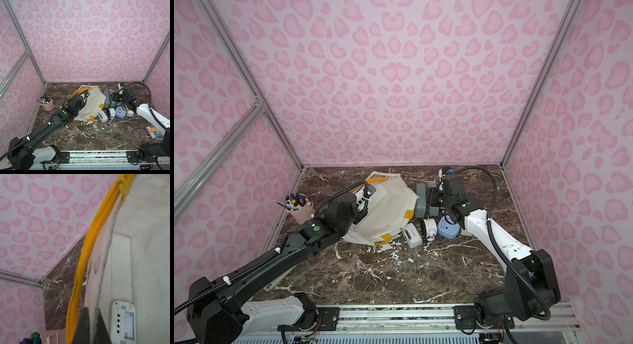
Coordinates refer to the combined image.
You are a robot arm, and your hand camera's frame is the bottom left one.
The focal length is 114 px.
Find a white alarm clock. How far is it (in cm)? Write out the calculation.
Position in the image: (124, 324)
Edge pixels: (110, 325), (135, 325)
Size in the image = 135 - 110 = 25 px
Actual size ≈ 5.8 cm
Depth = focal length × actual size / size in the image = 114 × 5.8 / 25 = 26.4 cm
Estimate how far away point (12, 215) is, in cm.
43.0
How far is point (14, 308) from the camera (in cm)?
51.7
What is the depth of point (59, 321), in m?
0.445
